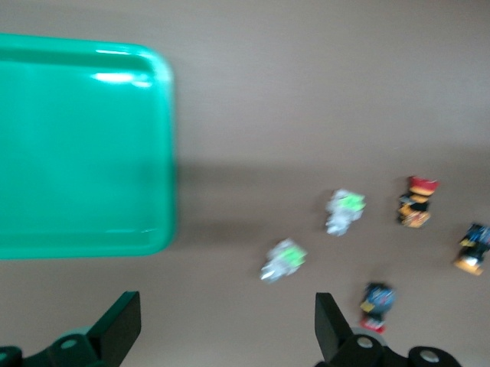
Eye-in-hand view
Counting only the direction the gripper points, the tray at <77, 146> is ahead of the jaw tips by 9.0 inches.
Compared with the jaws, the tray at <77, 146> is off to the left.
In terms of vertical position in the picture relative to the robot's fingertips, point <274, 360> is further down.
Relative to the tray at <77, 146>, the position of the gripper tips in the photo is lower.
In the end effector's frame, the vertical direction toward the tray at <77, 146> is up.
